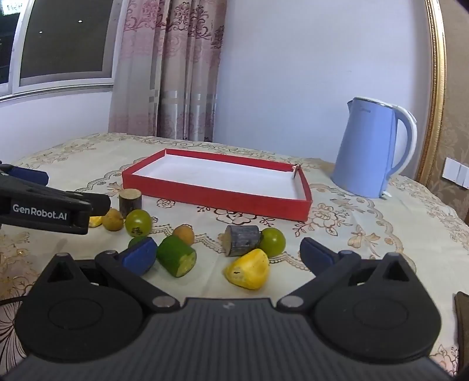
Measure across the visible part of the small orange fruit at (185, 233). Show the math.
True size ~ 2.5 cm
Endpoints: (177, 227), (194, 239)
Size in the image = sqrt((194 - 177)**2 + (239 - 227)**2) = 21 px
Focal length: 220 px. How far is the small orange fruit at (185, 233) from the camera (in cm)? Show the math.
Depth = focal length * true size / size in the image = 220 * 2.5 / 21 = 26.2 cm
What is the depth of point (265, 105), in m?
1.239
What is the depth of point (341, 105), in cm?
97.5
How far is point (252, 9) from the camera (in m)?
1.076
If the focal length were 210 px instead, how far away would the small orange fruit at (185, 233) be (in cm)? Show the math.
Depth = focal length * true size / size in the image = 210 * 2.5 / 21 = 25.0 cm
